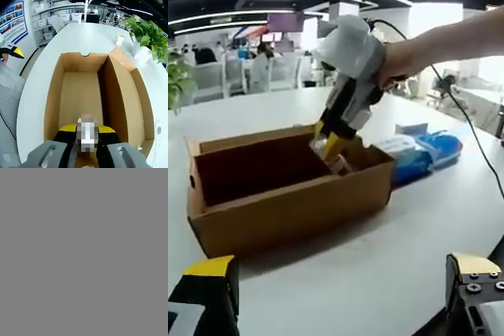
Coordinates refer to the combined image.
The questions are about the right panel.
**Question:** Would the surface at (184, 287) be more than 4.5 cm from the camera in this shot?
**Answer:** yes

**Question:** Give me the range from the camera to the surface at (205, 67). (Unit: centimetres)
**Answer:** about 190.7 cm

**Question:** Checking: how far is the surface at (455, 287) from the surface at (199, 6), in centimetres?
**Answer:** about 701.4 cm

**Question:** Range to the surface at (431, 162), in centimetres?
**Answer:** about 45.0 cm

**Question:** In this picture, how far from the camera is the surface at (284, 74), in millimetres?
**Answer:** about 2371 mm

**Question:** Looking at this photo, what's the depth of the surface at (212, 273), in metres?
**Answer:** about 0.086 m

